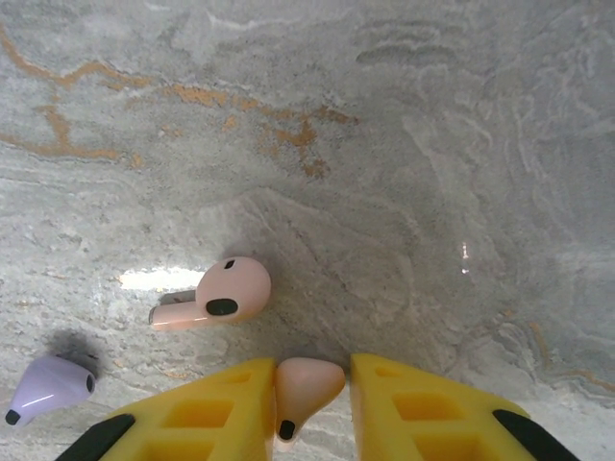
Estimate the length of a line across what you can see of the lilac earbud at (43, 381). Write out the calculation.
Actual span: about 1.3 cm
Opposite edges: (34, 359), (54, 409)
Span in the image = sqrt((54 - 34)^2 + (409 - 359)^2) = 54 px
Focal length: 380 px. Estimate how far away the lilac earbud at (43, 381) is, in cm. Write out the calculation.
Depth = focal length * actual span / span in the image = 380 * 1.3 / 54 = 9.1 cm
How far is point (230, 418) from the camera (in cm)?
6.3
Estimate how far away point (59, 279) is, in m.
0.092
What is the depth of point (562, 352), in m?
0.087
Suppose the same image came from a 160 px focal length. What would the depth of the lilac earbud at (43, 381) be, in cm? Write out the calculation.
Depth = focal length * actual span / span in the image = 160 * 1.3 / 54 = 3.9 cm
